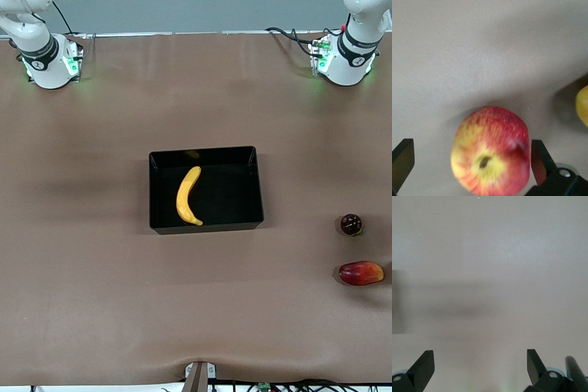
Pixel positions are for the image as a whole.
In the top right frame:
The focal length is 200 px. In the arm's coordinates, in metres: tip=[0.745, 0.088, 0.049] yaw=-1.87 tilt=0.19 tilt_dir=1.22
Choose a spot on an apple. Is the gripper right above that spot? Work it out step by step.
Apple: pixel (491, 151)
Going straight down, the gripper lands at: (472, 150)
Gap right in the picture ≈ 0.017 m
Gap up in the picture ≈ 0.005 m
Picture right, in the arm's axes = (cos(yaw), sin(yaw)) = (cos(-1.87), sin(-1.87)) = (-0.295, -0.956)
Picture up, in the arm's axes = (-sin(yaw), cos(yaw)) = (0.956, -0.295)
Move = gap right * picture right + gap up * picture up = 0.017 * (-0.295, -0.956) + 0.005 * (0.956, -0.295) = (0.000, -0.018) m
Target = tip + move = (0.745, 0.088) + (0.000, -0.018) = (0.745, 0.070) m
Distance to move = sqrt(0.000^2 + (-0.018)^2) = 0.018 m
Lined up (within 0.02 m)? 0.018 < 0.02, so yes
